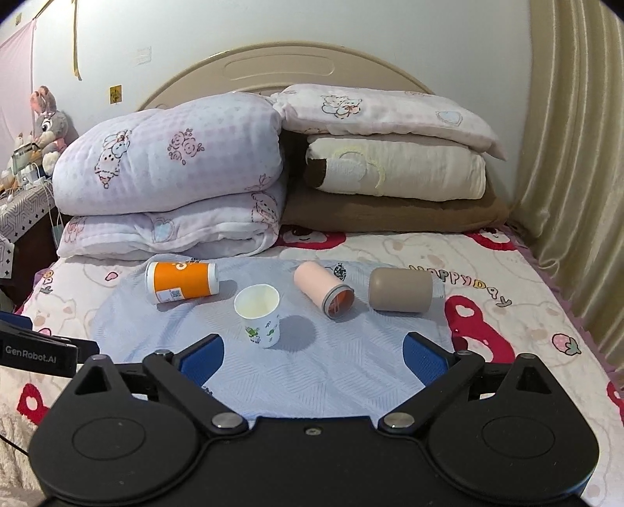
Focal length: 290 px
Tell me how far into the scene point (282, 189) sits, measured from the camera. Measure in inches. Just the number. 31.2
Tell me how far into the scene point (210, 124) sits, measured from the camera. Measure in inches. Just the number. 20.4
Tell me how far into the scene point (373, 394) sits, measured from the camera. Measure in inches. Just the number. 14.6
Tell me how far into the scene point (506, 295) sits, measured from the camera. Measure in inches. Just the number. 21.8
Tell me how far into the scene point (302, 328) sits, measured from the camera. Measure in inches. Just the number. 18.8
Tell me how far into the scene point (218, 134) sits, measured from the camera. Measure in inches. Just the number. 20.4
